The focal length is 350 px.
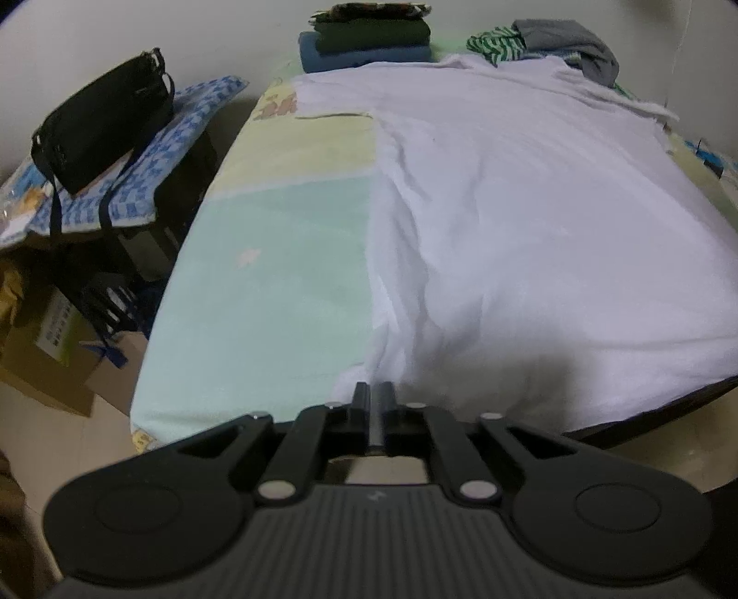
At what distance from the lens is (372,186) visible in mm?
295

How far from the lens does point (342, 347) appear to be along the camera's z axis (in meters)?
0.217

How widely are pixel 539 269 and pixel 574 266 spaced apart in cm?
3.4

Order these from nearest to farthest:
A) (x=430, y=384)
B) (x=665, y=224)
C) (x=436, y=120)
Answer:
(x=430, y=384) < (x=665, y=224) < (x=436, y=120)

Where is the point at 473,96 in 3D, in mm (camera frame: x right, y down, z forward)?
(122, -277, 385)

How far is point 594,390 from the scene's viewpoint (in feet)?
0.598

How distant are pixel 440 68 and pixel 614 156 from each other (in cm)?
28.2

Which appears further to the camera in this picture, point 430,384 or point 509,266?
point 509,266

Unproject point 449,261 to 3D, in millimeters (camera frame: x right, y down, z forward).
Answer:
(48, -32, 242)

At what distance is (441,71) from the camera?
41.7 centimetres

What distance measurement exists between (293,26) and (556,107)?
59.0cm

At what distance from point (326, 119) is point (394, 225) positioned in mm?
234

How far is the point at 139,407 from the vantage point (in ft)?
0.646

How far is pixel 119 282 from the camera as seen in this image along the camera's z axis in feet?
1.658

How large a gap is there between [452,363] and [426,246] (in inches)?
3.76

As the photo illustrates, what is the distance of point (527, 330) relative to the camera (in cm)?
20.9

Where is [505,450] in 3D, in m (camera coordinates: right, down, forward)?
(0.030, 0.035, 0.074)

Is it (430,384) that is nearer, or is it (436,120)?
(430,384)

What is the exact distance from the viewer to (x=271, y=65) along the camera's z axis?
63.7 centimetres

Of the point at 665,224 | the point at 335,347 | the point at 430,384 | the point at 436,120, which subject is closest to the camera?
the point at 430,384

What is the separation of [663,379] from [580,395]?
0.249ft

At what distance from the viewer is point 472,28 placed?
57.5 cm

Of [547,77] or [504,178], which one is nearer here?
[504,178]
